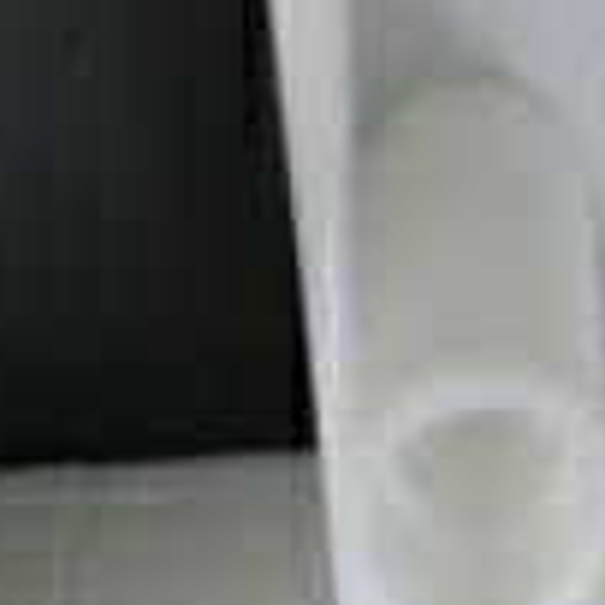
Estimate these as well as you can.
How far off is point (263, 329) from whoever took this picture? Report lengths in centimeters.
13.6 centimeters
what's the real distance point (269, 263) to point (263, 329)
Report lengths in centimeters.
0.8 centimeters
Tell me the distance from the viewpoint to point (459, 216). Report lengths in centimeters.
10.4 centimeters
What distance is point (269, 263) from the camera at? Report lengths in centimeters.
13.0 centimeters
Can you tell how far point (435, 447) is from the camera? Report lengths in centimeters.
12.0 centimeters
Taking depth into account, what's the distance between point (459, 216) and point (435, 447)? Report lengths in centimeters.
2.3 centimeters
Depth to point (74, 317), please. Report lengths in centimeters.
13.7 centimeters
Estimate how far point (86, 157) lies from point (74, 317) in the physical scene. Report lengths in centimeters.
1.8 centimeters
